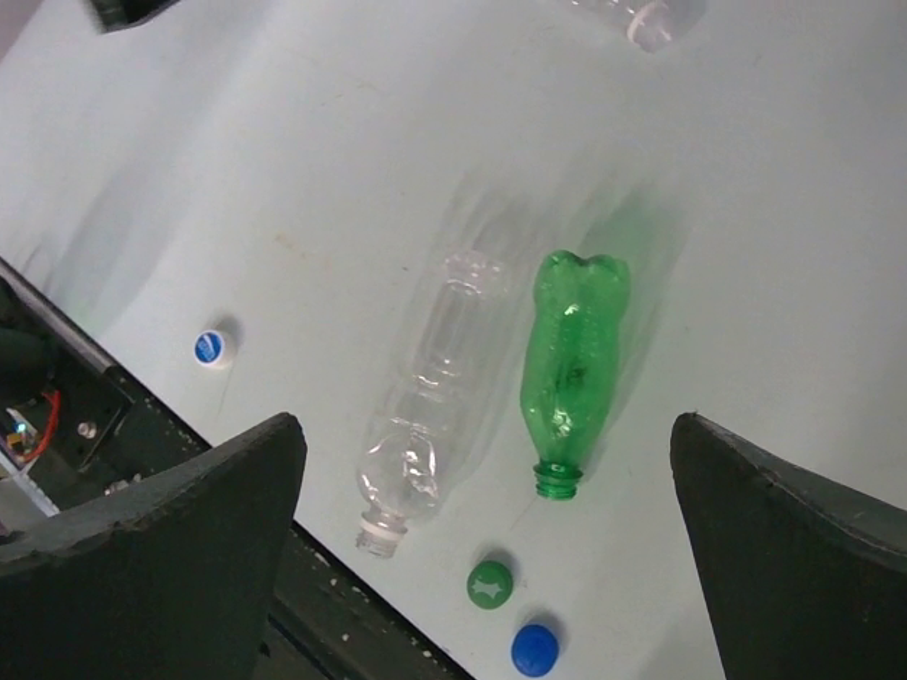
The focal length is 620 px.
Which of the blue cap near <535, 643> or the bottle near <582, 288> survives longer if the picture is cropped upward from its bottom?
The bottle.

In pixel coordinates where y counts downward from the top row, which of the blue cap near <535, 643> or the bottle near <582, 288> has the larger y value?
The blue cap.

